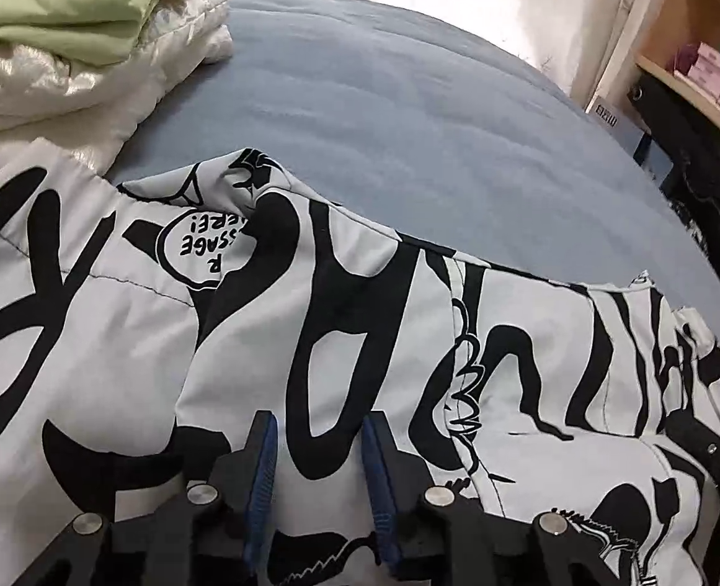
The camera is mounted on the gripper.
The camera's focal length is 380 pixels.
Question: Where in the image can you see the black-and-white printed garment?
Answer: (314, 342)

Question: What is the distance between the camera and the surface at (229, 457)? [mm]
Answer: Approximately 82 mm

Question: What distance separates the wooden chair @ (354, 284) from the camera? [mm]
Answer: I don't see the wooden chair anywhere in the frame.

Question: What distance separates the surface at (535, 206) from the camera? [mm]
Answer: Approximately 272 mm

